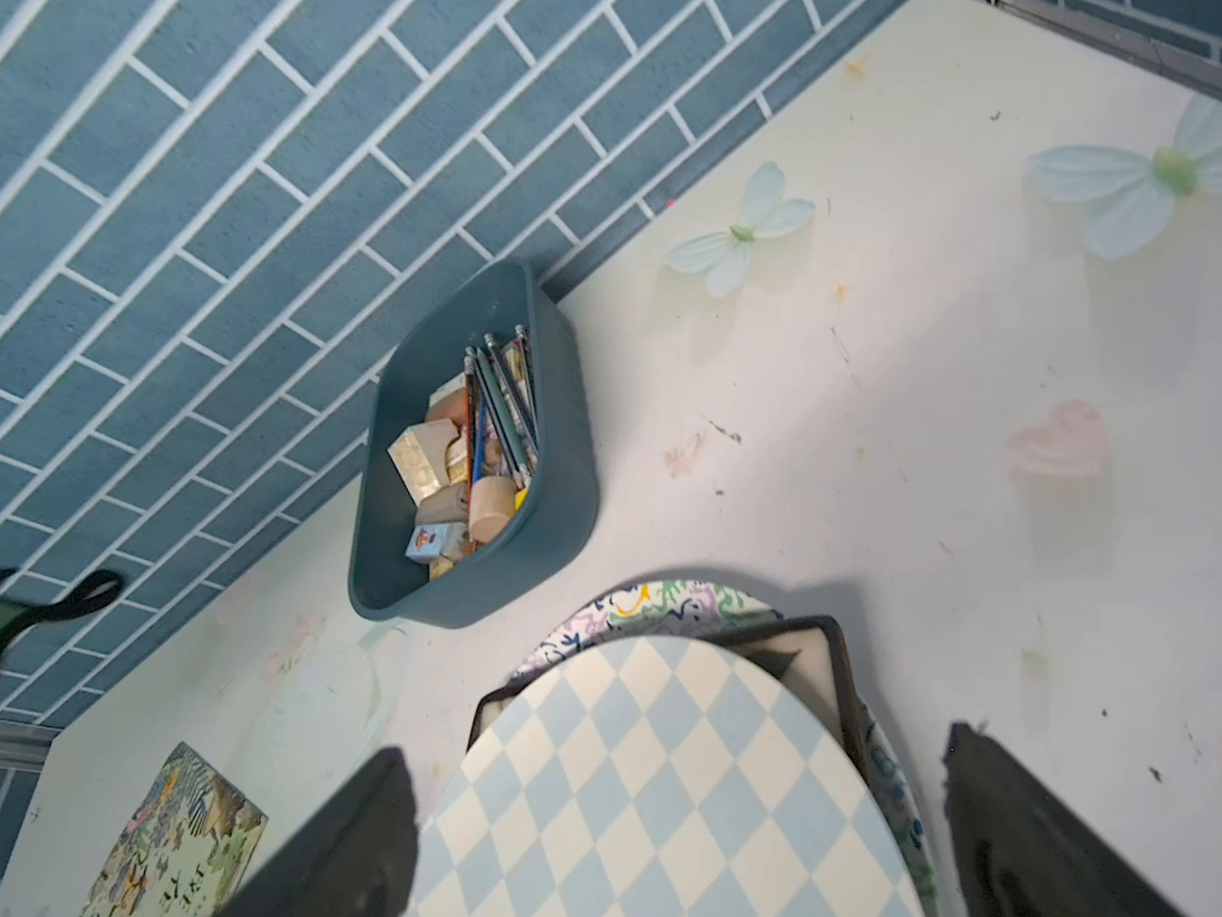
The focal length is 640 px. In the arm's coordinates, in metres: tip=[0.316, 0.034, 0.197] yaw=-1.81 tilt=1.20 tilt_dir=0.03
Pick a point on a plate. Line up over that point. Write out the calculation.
Plate: at (654, 811)
Going straight down, the gripper lands at: (977, 864)
Gap right in the picture: about -0.120 m
Gap up in the picture: about 0.019 m
Picture right, in the arm's axes = (cos(yaw), sin(yaw)) = (cos(-1.81), sin(-1.81)) = (-0.237, -0.972)
Picture up, in the arm's axes = (-sin(yaw), cos(yaw)) = (0.972, -0.237)
Move = gap right * picture right + gap up * picture up = -0.120 * (-0.237, -0.972) + 0.019 * (0.972, -0.237) = (0.047, 0.112) m
Target = tip + move = (0.316, 0.034) + (0.047, 0.112) = (0.363, 0.146) m
Length of the move = sqrt(0.047^2 + 0.112^2) = 0.121 m
Lined up before the move (within 0.02 m)? 0.121 >= 0.02, so no
